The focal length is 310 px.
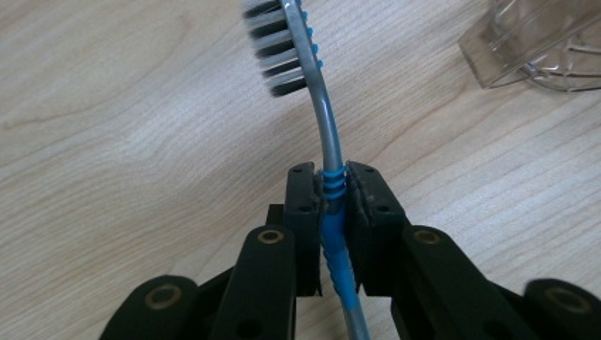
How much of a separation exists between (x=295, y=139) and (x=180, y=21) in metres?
0.077

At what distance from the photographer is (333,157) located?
8.8cm

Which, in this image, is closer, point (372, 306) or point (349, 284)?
point (349, 284)

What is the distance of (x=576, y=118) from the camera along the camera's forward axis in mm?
139

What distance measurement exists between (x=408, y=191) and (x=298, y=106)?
0.063 meters

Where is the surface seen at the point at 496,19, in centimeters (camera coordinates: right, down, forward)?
(6.2, -4.8, 9.7)

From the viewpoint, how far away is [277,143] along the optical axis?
140mm

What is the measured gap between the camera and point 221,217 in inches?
5.49

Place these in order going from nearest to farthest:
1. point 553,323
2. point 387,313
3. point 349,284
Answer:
point 553,323, point 349,284, point 387,313

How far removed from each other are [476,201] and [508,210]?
15mm

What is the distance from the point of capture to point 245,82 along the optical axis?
14.1 cm

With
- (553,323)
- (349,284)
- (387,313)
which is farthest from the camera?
(387,313)

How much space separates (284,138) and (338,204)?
0.055m

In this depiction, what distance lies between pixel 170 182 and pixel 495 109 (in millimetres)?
151

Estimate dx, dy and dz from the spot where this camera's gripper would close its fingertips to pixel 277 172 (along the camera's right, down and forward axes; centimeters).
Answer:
(-2.0, -0.7, 2.6)

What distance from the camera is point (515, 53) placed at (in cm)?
9.6

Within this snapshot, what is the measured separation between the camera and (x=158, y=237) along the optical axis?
13.9cm

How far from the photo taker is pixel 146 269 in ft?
0.456

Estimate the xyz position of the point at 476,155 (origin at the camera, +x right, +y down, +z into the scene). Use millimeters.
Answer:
(80, -7, 139)

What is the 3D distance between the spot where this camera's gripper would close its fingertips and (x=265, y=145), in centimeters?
4.1

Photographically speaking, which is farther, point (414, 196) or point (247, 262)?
point (414, 196)

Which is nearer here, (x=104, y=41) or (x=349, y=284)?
(x=349, y=284)

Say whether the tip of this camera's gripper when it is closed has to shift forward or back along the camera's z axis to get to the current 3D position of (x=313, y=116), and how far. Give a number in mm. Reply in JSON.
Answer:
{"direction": "forward", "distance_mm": 26}

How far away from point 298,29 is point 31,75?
0.140 m

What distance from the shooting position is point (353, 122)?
5.50 inches

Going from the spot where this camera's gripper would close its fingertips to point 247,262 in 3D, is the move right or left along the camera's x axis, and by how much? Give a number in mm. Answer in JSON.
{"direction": "left", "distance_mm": 21}

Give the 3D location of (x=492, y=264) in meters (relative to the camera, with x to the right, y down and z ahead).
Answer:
(0.086, 0.042, 0.137)
